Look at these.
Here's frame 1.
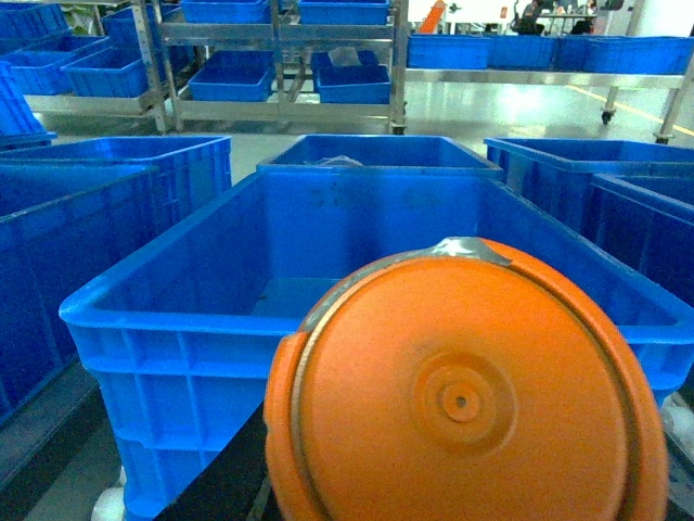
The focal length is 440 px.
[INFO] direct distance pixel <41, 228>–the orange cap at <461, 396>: 45.6cm
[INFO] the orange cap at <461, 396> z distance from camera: 6.9cm
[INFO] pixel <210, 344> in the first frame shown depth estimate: 20.7cm
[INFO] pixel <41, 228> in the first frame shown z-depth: 40.1cm
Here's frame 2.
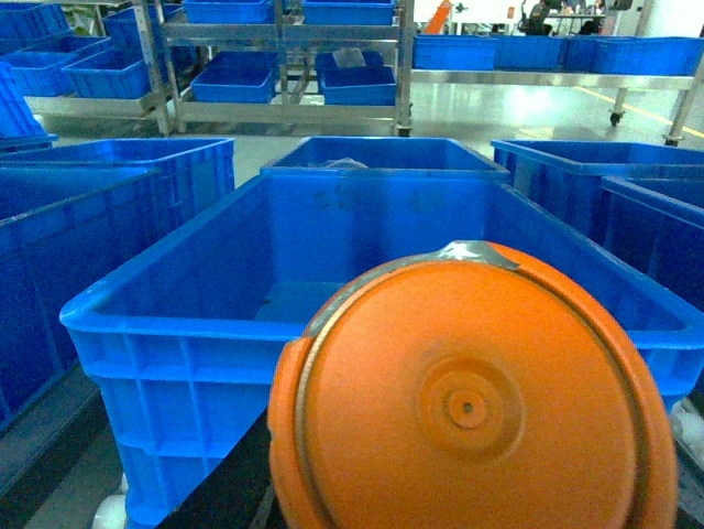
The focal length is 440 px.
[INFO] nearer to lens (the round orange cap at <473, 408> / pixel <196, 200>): the round orange cap at <473, 408>
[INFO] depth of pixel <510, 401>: 6.9cm
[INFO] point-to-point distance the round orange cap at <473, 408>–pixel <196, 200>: 84.3cm
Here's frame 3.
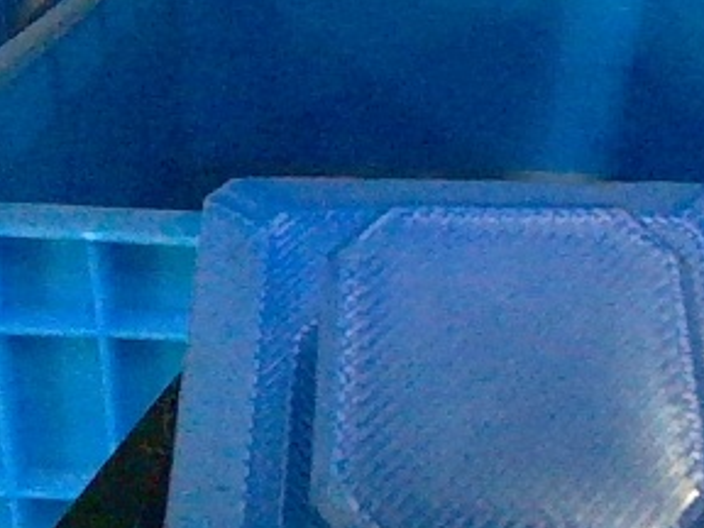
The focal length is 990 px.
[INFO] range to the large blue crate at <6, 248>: 22.0cm
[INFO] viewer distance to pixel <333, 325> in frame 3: 6.7cm
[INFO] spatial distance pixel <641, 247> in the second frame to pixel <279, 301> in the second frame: 45.8cm
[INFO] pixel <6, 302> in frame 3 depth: 22.9cm
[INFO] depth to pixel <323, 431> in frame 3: 6.5cm
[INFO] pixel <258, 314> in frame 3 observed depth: 6.9cm
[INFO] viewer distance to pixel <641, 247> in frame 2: 53.1cm
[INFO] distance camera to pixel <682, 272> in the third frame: 6.9cm
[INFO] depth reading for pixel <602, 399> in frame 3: 6.5cm
